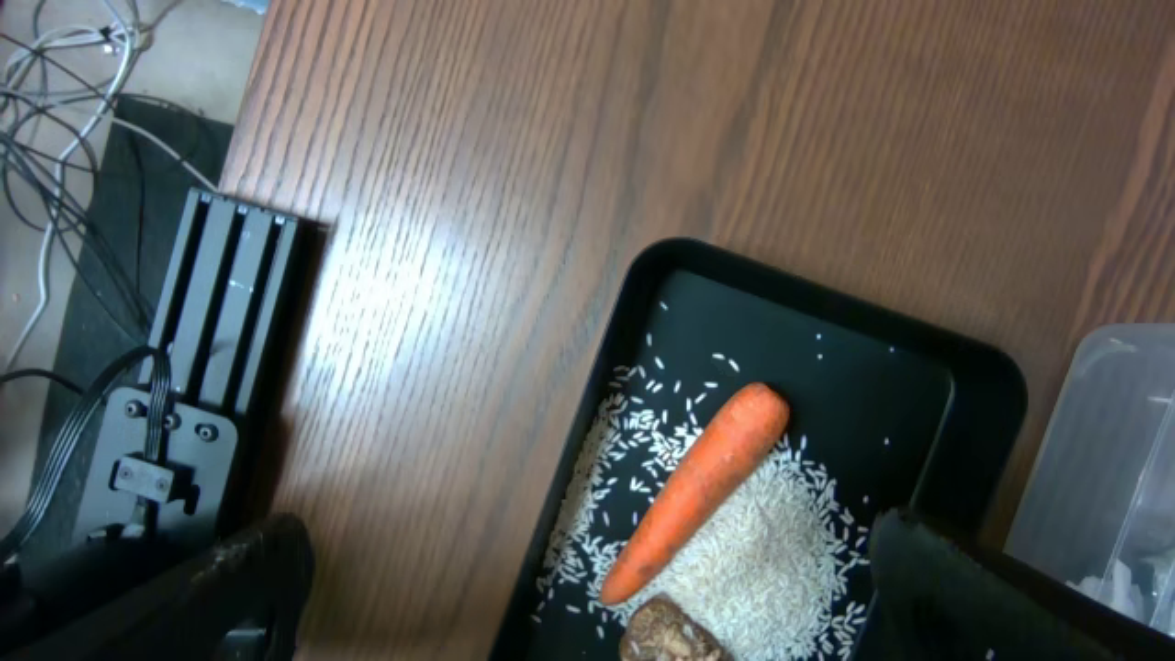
Edge to edge, how wide is the carrot? Give it in centimetres.
2.7 centimeters
Longest side of the carrot — how long? Give it in centimetres.
13.3 centimeters
What depth would a depth sensor at the camera report for the carrot? Give it in centimetres.
28.0 centimeters
